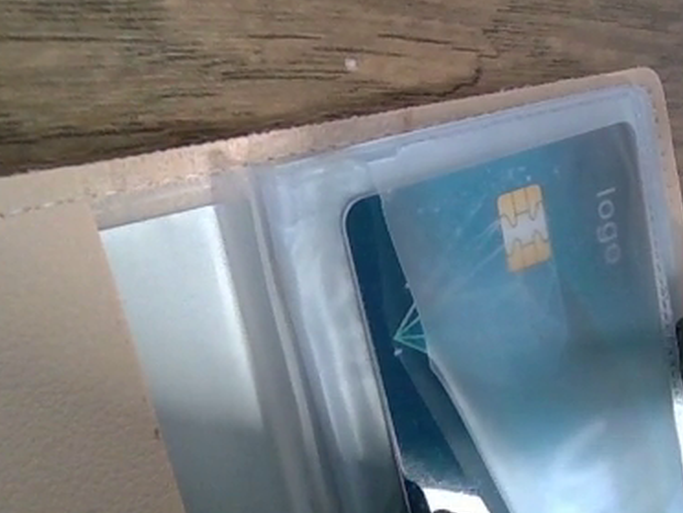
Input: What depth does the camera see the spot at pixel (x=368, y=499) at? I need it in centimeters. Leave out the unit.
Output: 8.9
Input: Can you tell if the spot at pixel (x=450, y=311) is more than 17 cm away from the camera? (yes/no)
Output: No.
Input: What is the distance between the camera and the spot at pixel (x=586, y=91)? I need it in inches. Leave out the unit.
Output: 4.4
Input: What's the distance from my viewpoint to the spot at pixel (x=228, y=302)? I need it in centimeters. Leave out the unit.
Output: 8.3
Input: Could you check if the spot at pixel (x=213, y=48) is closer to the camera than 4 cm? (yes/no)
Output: No.
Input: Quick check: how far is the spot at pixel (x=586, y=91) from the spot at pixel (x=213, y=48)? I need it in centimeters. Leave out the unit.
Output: 6.0
